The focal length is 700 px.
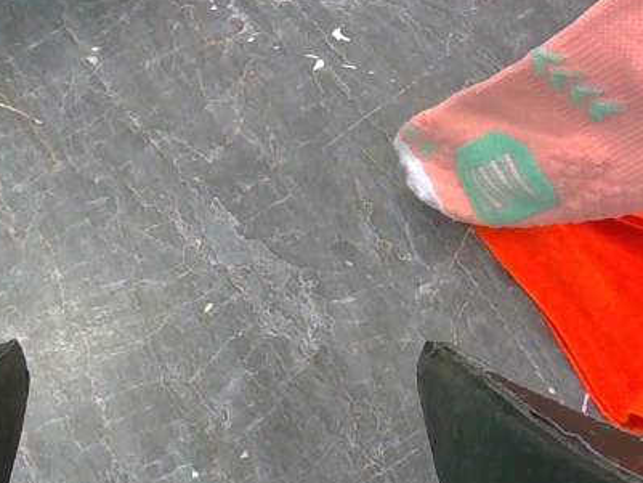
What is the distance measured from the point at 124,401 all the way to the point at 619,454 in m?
0.261

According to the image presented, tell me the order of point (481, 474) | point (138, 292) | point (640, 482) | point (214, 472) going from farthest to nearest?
point (138, 292) → point (214, 472) → point (481, 474) → point (640, 482)

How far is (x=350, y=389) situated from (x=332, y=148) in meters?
0.132

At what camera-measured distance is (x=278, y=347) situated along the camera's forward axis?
334 millimetres

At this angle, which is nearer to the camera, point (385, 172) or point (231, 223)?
point (231, 223)

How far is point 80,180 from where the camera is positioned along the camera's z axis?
0.354 meters

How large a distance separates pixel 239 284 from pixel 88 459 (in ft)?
0.360

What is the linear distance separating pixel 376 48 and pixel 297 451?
0.234 metres

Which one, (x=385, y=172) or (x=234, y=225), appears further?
(x=385, y=172)

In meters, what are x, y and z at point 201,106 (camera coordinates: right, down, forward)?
(-0.067, -0.074, 0.383)

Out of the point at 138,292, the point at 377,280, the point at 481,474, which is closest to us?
the point at 481,474

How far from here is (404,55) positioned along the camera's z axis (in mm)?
417

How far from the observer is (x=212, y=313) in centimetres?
33.6

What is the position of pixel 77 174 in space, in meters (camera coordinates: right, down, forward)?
(-0.129, -0.036, 0.355)

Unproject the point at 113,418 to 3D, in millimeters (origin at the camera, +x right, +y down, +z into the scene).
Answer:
(-97, 82, 308)

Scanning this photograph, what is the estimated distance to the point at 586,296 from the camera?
36.5 cm

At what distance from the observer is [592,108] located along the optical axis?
24.6cm

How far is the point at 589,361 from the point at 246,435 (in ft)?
0.554

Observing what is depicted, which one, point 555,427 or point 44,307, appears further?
point 44,307

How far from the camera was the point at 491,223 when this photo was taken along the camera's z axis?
1.061 ft

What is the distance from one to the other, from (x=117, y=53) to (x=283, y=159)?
0.115 metres

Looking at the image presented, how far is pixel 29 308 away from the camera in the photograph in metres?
0.322

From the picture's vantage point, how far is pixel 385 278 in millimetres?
357
